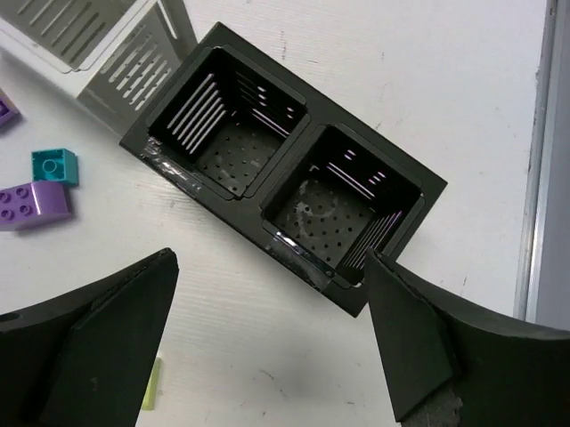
Determine if the purple lego at pixel (30, 205) sits right or left of the black container at pixel (319, 190) in the picture.

left

Is the black container at pixel (319, 190) more than 7 inches wide? Reply YES or NO.

NO

